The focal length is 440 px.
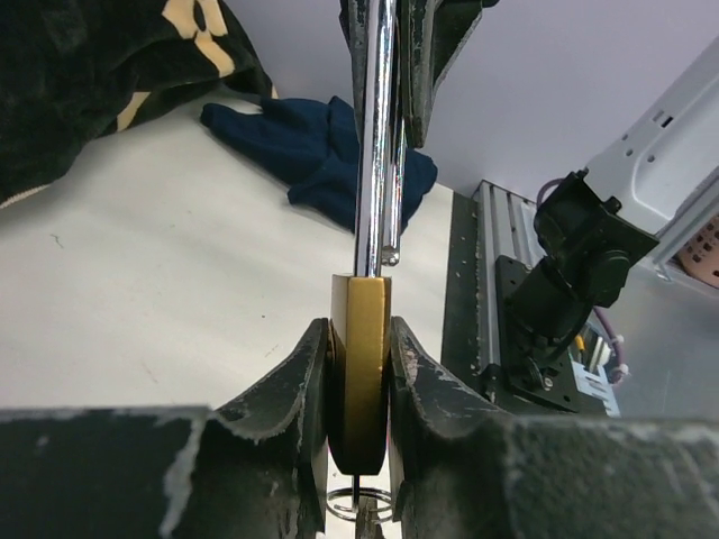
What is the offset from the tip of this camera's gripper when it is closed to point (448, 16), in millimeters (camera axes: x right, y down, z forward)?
(32, -109, 6)

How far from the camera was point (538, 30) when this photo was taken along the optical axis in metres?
0.556

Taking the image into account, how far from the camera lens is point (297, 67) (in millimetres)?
643

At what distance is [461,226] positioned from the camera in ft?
1.915

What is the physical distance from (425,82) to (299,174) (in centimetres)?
35.8

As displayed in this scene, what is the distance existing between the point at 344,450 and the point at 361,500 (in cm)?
1.7

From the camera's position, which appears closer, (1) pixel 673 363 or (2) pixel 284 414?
(2) pixel 284 414

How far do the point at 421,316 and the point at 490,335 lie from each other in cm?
6.9

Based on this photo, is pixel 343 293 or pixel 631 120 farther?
pixel 631 120

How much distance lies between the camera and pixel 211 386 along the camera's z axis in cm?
27.8

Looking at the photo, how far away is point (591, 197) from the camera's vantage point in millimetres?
342

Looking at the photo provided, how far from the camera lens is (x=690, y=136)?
0.954 ft

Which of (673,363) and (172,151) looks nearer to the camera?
(172,151)

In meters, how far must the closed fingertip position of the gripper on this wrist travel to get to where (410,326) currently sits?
0.240

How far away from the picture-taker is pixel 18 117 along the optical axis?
0.273m

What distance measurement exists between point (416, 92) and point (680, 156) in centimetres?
27.4

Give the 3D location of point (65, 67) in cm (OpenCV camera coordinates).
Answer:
(-20.7, -13.9, 29.9)

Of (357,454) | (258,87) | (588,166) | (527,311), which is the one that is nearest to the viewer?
(357,454)

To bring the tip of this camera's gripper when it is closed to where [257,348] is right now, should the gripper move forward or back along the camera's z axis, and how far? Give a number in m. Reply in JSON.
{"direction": "forward", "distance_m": 0.162}

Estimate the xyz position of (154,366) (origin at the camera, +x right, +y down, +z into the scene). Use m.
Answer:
(-0.133, 0.062, 0.274)

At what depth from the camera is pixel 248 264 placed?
0.372m

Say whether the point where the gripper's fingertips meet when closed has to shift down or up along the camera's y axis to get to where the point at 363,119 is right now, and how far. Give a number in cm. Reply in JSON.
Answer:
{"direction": "up", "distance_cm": 5.6}

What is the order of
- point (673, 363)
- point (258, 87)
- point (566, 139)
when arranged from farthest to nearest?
point (566, 139), point (258, 87), point (673, 363)

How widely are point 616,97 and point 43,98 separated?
25.16 inches

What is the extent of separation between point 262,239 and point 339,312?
1.024 ft

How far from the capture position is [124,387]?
0.845 ft

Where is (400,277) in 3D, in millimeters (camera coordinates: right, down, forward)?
(33, 9, 432)
